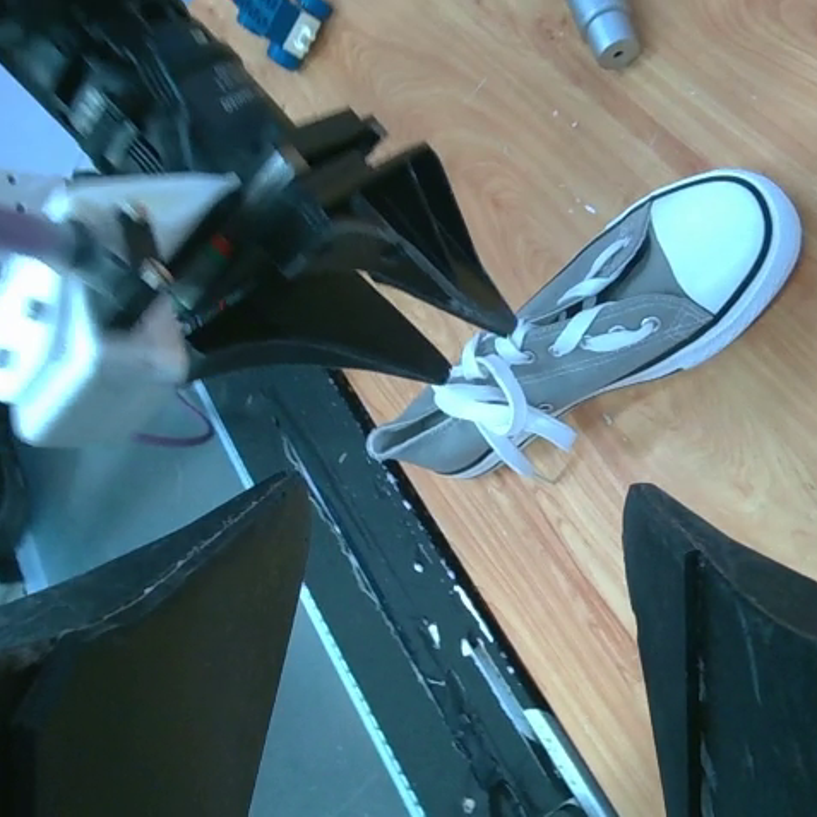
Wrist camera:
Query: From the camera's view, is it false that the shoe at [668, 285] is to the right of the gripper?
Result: no
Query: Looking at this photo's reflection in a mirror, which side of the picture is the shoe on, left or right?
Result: left
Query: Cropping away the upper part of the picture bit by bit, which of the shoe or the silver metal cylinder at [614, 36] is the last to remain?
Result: the shoe
